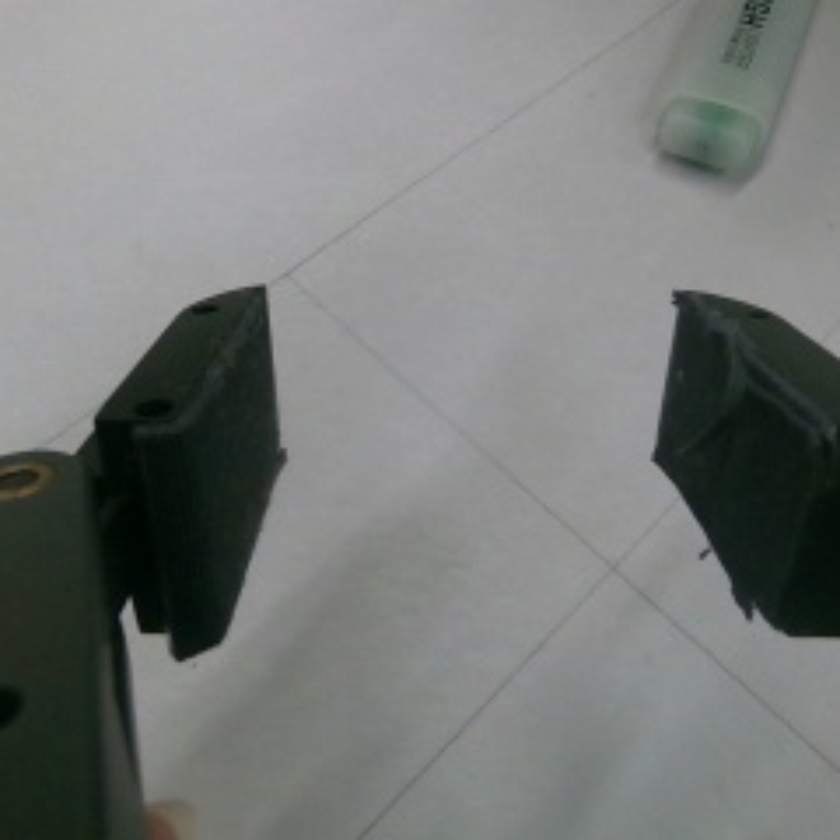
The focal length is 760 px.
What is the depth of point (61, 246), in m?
0.171
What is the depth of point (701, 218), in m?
0.174
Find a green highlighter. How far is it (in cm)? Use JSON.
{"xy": [733, 82], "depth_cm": 17.4}
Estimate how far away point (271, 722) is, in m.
0.122
